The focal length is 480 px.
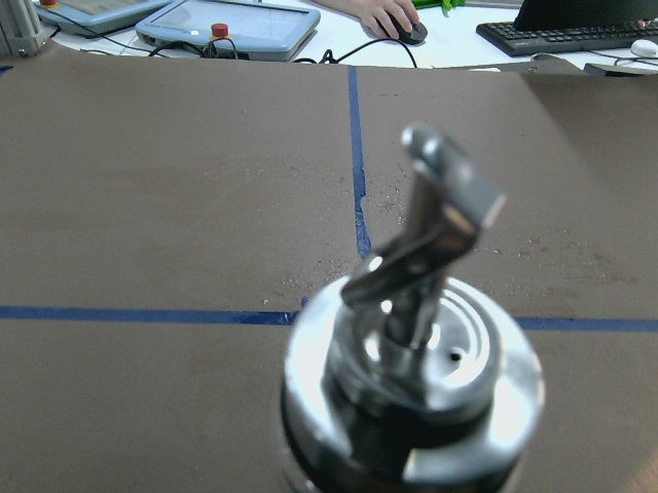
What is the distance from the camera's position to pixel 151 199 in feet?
1.262

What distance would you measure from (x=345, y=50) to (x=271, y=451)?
79.9 cm

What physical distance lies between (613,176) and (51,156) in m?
0.512

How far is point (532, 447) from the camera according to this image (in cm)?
25.2

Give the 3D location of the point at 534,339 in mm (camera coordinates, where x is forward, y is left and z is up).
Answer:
(303, -130, -60)

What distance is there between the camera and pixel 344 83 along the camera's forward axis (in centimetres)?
55.6

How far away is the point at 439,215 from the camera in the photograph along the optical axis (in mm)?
132

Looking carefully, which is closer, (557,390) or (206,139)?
(557,390)

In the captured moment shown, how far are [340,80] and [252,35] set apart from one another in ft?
1.205

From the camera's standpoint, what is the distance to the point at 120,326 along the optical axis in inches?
11.60

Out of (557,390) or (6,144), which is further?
(6,144)

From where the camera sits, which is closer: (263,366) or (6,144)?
(263,366)

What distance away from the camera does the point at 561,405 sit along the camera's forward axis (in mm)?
270

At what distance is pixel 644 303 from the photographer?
1.084ft

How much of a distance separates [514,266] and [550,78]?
1.187 ft

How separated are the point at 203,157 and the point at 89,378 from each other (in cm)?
22.6

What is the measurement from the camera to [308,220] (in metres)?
0.376

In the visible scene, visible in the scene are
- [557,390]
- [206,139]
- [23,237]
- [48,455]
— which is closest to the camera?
[48,455]

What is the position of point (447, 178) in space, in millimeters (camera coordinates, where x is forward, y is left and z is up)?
(132, -33, 19)

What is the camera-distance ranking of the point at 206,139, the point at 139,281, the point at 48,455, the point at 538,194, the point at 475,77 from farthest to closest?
the point at 475,77, the point at 206,139, the point at 538,194, the point at 139,281, the point at 48,455

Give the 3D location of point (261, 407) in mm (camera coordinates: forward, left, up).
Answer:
(260, 38, -89)

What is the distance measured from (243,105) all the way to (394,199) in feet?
0.694

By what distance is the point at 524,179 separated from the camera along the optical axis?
0.432 metres
